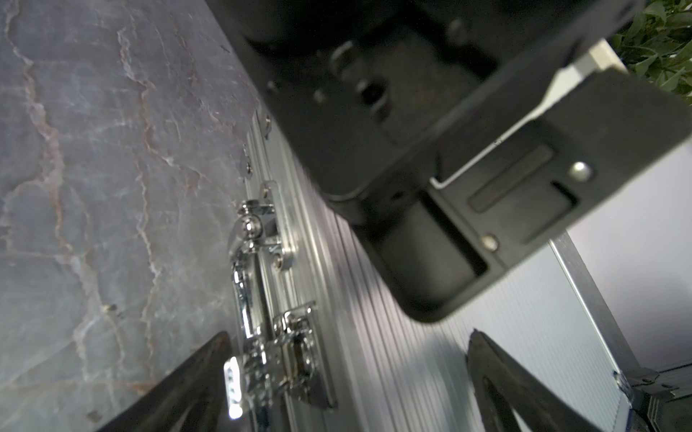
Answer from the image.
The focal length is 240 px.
Query: Distance of the spot at pixel (470, 370) from the lens?
Result: ~3.6 inches
Query: Need depth of the spot at pixel (61, 394) from the camera.
Result: ~3.1 inches
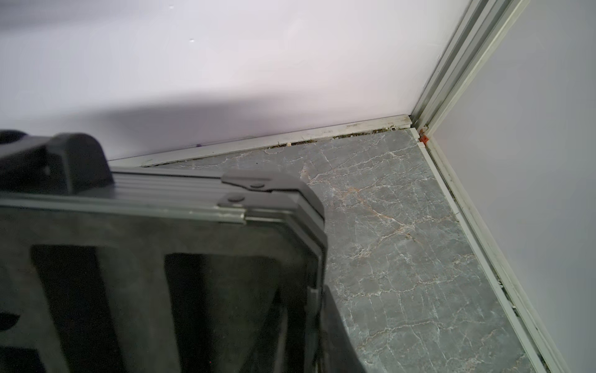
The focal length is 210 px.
Query: Distance of the spot at pixel (512, 192) from the lens?
Result: ~10.1 inches
Query: Need depth of the spot at pixel (286, 99) from the camera.
Result: ~11.8 inches
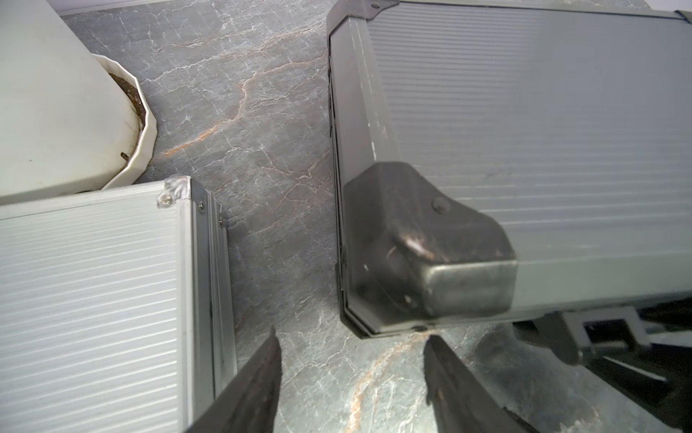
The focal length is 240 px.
Query: Distance of the spot at pixel (96, 250) from the lens?
Result: ~5.4 inches
Query: Need depth of the spot at pixel (237, 261) from the camera.
Result: ~8.0 inches
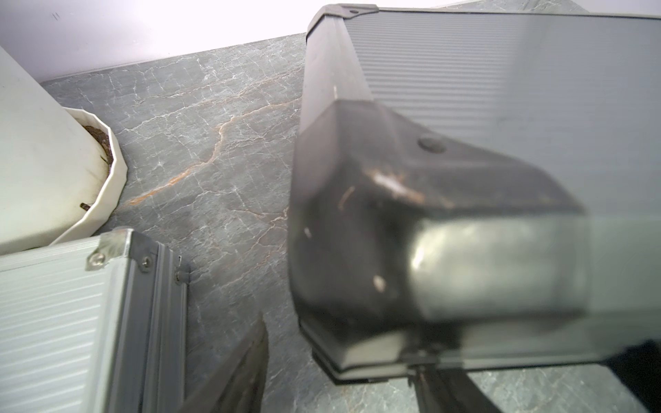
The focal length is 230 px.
Query: Distance of the spot at pixel (140, 22) from the lens?
Result: ~11.5 inches
Query: Need depth of the spot at pixel (169, 290) from the camera.
Result: ~5.8 inches
